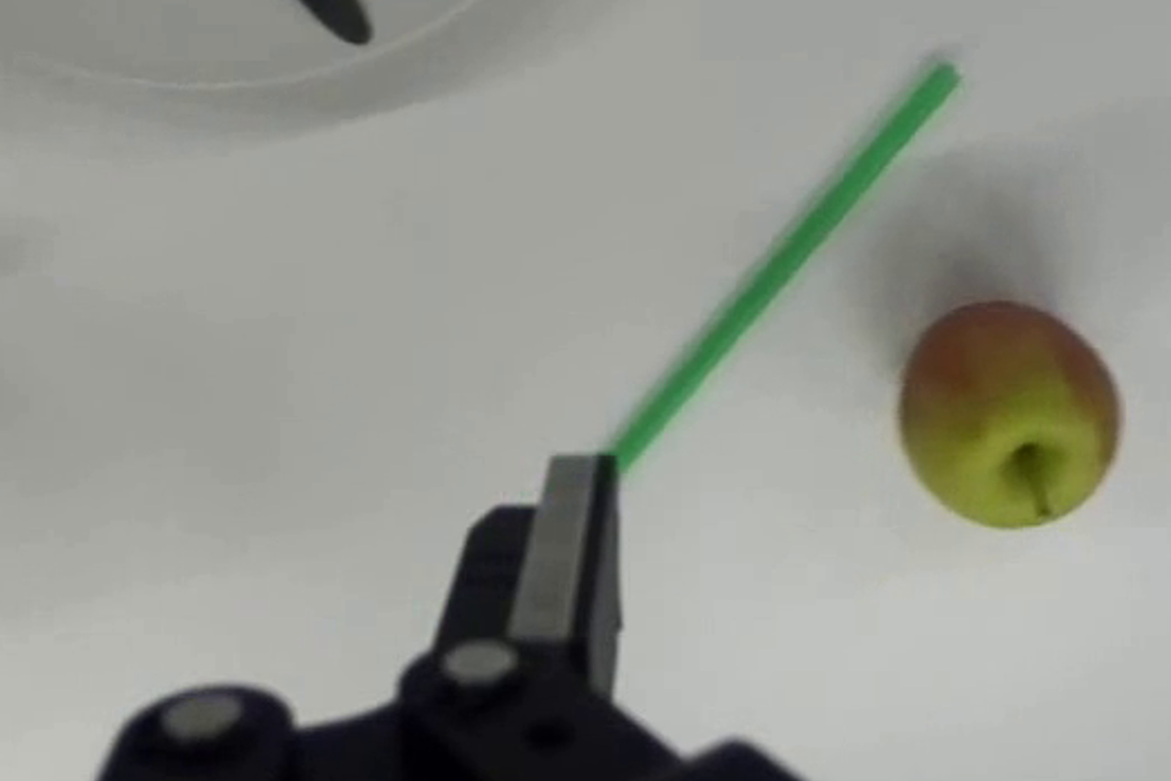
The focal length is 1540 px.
### To crop the green straw out of the photo while keeping the apple, which edge should you trim from: bottom or top?
Top

### Tapping the apple on its right edge sends it which way, toward the centre or away from the centre of the image?
Toward the centre

### Suppose the photo fades out column by column, beginning on the right. Is the apple gone before the middle of the picture?
Yes

